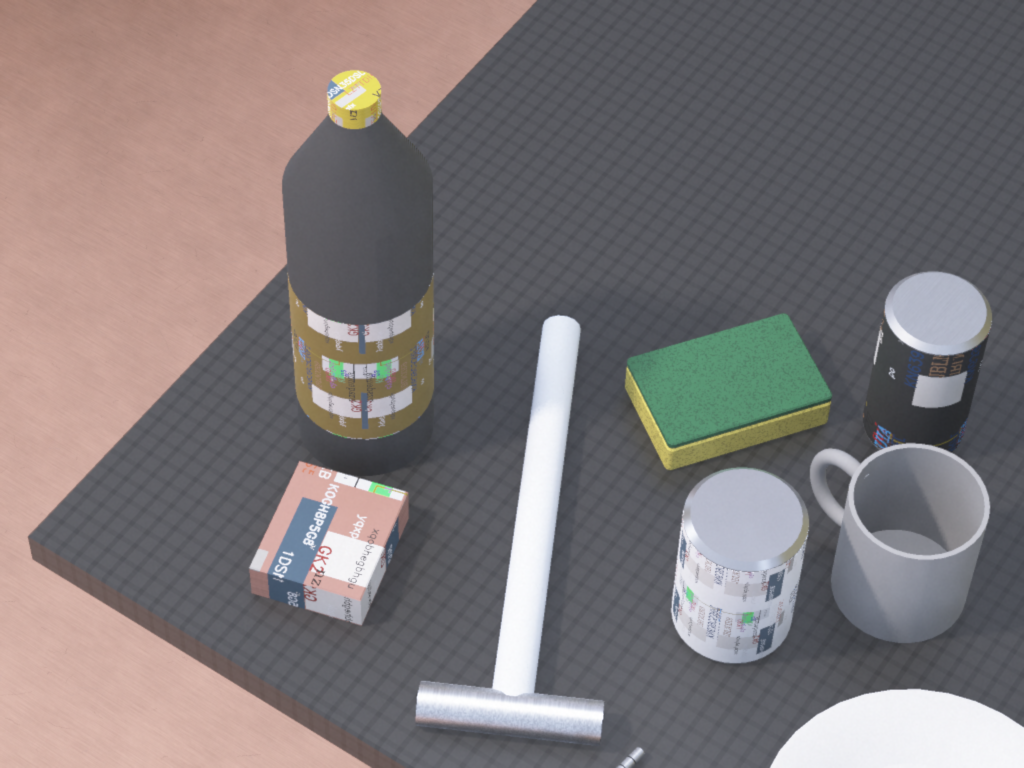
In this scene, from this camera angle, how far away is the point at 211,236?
282.9cm

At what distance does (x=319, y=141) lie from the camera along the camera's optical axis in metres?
1.575

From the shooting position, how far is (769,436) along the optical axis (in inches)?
70.42

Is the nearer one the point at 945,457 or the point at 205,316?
the point at 945,457

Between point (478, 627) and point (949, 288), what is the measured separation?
0.359 m

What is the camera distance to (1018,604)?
1.722 metres

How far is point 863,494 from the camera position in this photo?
1700mm

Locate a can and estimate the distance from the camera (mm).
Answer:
(927, 361), 1697 mm

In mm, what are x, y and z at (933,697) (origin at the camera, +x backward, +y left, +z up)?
(-1658, -252, -187)

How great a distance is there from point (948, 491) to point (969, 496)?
2.0 centimetres

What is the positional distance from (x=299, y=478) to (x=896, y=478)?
370 millimetres

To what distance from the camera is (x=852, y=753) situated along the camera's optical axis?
5.396ft

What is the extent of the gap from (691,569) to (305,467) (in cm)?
26.3

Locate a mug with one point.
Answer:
(909, 519)

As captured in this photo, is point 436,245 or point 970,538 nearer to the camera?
point 970,538

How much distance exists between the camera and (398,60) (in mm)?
2984

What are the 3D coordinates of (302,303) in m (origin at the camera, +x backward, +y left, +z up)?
(-1.657, 0.125, 0.048)

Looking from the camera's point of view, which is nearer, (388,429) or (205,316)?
(388,429)

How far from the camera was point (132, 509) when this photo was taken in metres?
1.752
